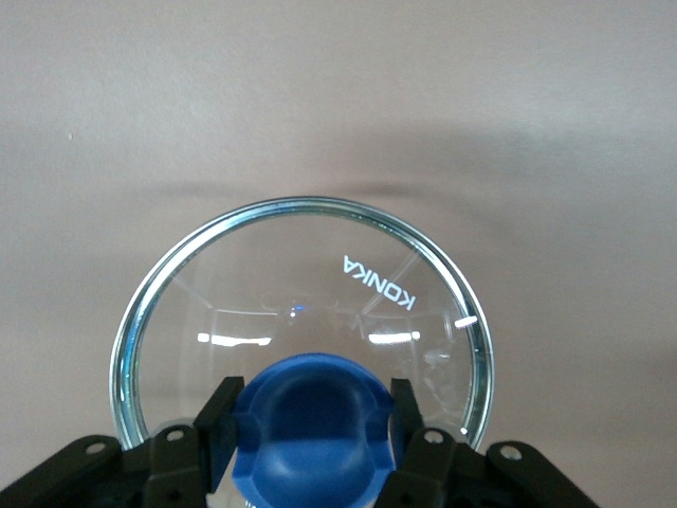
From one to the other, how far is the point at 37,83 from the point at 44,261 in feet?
0.415

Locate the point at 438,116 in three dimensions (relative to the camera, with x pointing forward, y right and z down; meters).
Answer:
(0.289, 0.068, -0.100)

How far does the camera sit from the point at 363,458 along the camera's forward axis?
0.139m

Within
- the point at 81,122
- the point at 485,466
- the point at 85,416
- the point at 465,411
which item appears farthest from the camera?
the point at 85,416

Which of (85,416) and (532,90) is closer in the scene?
(532,90)

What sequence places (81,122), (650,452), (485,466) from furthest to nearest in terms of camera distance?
(650,452) > (81,122) > (485,466)

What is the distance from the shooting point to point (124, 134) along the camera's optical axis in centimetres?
28.4

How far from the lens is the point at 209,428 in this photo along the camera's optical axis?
121 mm

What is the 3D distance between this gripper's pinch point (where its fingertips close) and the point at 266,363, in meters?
0.134

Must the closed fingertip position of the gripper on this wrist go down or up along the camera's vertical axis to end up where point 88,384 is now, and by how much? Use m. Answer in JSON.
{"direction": "down", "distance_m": 0.042}

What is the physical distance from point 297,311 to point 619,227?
25.8 centimetres

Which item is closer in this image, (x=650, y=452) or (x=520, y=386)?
(x=520, y=386)

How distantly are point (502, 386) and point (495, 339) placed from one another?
0.156ft

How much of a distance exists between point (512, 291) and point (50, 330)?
0.371 metres

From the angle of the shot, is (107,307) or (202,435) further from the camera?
(107,307)

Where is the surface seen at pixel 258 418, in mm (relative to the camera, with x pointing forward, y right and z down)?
(137, -28, 54)

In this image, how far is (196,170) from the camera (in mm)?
293

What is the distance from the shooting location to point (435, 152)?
29.6 cm

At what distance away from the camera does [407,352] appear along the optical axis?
0.284m

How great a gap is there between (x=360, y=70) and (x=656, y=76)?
0.210 metres

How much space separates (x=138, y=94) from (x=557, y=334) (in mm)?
371

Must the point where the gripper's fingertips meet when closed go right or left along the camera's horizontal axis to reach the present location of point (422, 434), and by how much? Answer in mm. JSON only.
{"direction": "right", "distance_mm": 33}

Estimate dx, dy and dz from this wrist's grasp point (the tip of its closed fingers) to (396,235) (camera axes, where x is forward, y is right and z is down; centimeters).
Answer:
(2.2, 3.5, -7.3)

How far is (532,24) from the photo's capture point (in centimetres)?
27.5

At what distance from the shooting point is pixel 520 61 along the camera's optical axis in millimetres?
281

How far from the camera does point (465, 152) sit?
297mm

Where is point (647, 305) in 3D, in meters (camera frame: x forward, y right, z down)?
(0.338, 0.255, 0.039)
